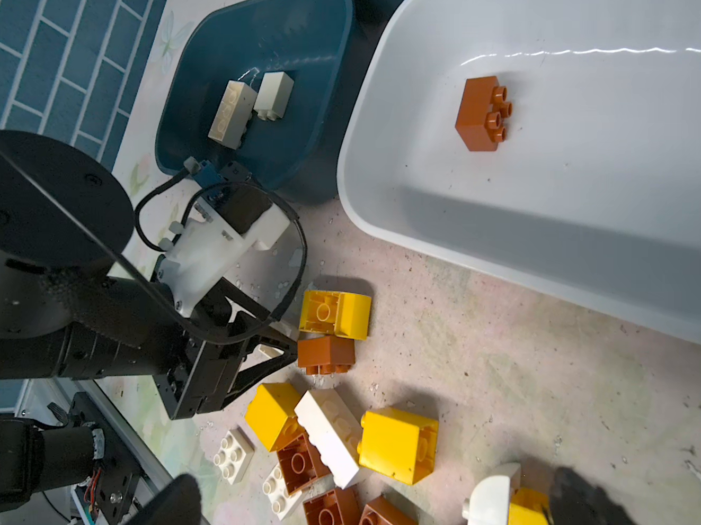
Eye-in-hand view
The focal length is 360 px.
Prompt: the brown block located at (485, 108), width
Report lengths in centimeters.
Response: 2.9 cm

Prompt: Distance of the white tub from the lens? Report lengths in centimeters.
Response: 19.1 cm

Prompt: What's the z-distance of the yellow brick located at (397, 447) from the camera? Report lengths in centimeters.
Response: 21.5 cm

